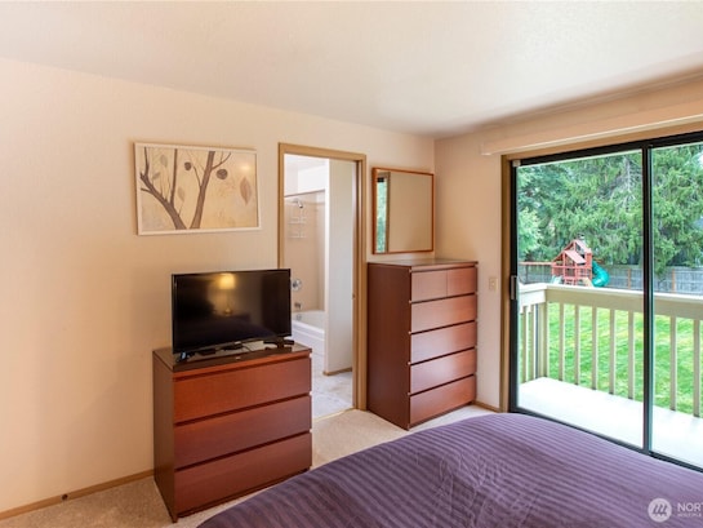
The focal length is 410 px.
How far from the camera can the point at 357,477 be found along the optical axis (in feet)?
4.51

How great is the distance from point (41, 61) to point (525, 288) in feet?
11.3

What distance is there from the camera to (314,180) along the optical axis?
5193 millimetres

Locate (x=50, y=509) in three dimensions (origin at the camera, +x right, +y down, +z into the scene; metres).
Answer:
(-1.57, 1.28, 2.16)

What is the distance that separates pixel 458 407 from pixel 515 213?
1.66 meters

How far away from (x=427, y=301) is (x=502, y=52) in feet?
5.71

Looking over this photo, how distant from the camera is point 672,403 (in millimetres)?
2643

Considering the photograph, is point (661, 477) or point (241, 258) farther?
point (241, 258)

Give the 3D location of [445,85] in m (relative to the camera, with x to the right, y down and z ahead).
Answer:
(0.55, -1.05, 2.45)

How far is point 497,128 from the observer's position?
10.8ft

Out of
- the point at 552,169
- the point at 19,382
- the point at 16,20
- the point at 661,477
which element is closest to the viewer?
the point at 661,477

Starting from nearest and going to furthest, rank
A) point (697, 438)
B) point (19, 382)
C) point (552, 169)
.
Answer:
point (19, 382) → point (697, 438) → point (552, 169)

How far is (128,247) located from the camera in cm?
237

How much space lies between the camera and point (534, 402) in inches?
131

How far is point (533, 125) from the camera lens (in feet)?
10.0

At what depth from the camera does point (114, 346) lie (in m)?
2.36

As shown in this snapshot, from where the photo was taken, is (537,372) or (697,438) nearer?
(697,438)

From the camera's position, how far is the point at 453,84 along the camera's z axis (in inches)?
95.5

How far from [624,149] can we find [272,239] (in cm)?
239

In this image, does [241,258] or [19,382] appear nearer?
[19,382]

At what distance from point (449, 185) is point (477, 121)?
2.11 feet

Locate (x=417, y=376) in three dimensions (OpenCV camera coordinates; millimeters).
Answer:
(494, 843, 3116)

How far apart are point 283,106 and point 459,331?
219cm
